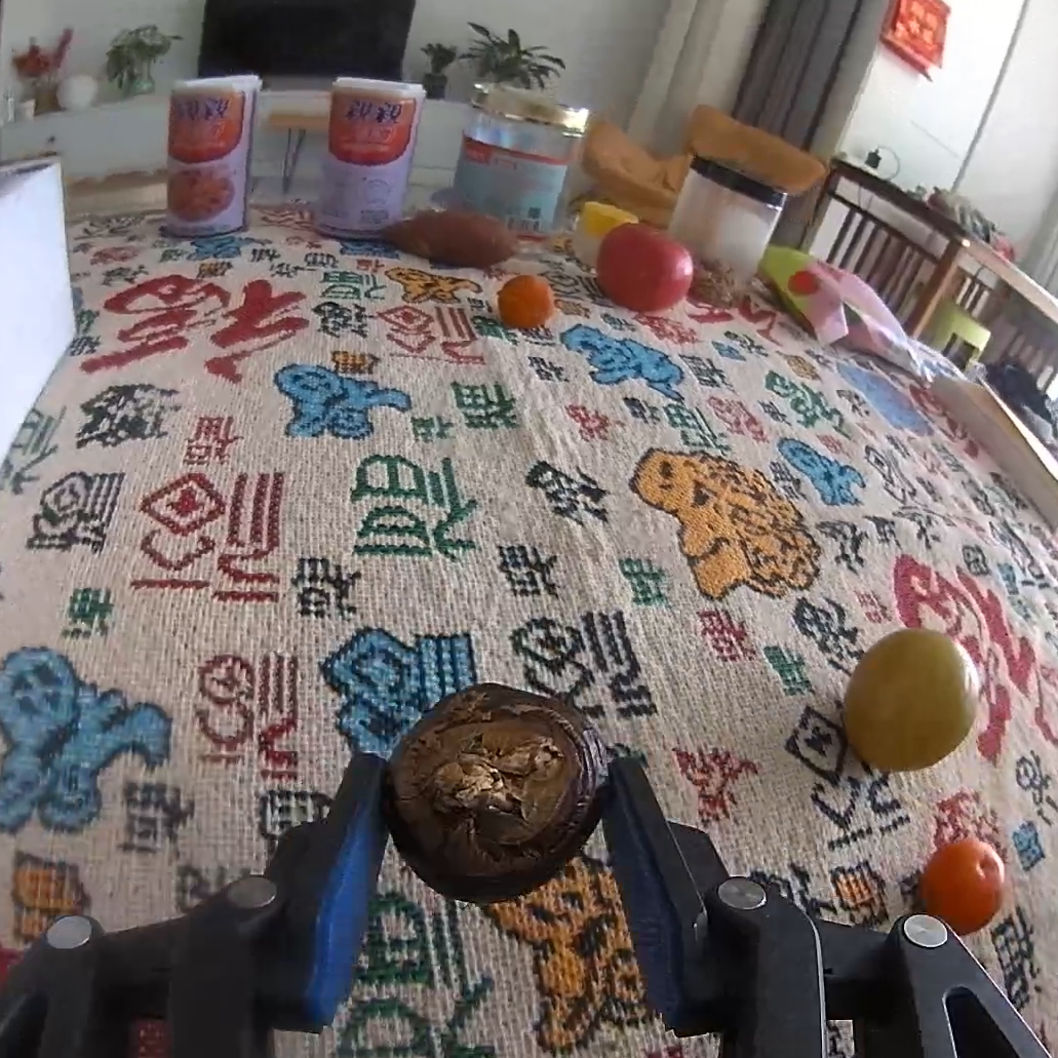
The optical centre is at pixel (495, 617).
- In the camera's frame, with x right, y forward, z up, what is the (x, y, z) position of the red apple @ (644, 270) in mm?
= 102, 369, 225
